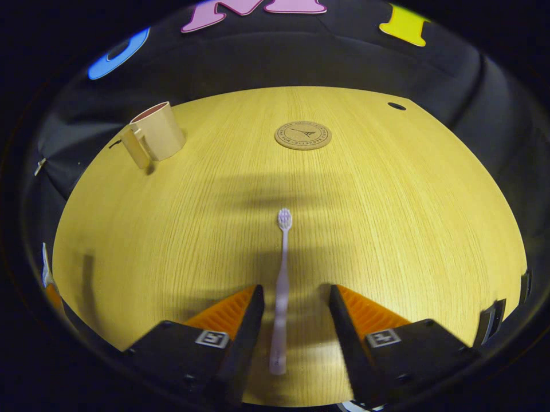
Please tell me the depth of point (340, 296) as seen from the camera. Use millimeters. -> Depth: 115 millimeters.
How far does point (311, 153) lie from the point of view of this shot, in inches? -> About 9.5 inches from the camera.
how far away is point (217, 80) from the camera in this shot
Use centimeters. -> 41.3 centimeters from the camera.
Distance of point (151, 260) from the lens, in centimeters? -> Maybe 16.7 centimeters.
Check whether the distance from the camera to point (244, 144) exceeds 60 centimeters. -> No
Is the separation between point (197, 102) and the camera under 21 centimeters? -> No
